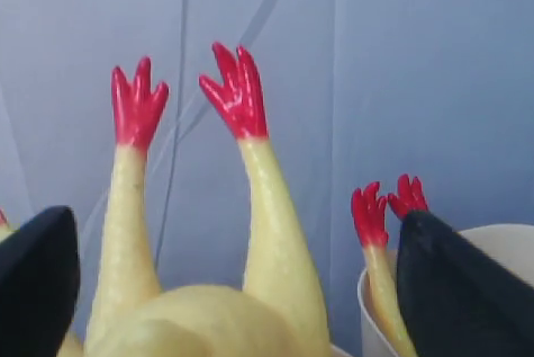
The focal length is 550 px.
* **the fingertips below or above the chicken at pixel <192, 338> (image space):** above
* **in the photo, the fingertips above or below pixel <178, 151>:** below
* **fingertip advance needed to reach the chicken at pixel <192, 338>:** 2.3 cm
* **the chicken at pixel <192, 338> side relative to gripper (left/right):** left
